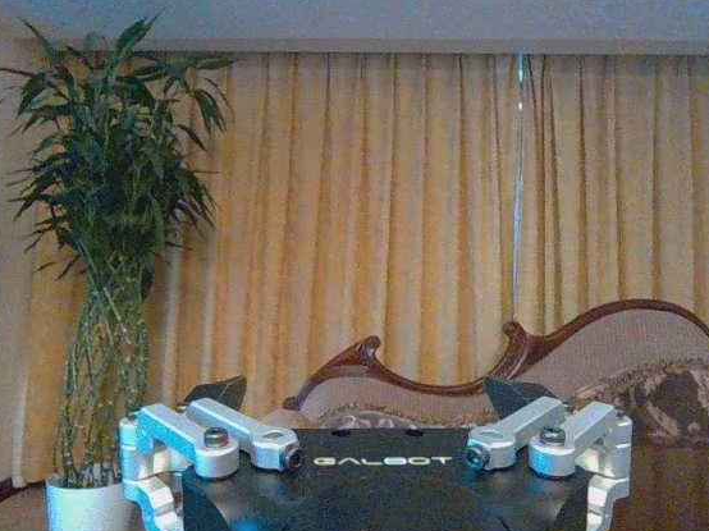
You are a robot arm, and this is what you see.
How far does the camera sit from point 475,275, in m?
2.52 m.
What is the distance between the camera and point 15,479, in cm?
249 cm.
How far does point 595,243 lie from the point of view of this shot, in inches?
101 in.
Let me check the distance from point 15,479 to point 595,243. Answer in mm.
3188 mm.
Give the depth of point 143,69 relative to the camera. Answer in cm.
206 cm.
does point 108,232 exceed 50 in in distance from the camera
Yes.
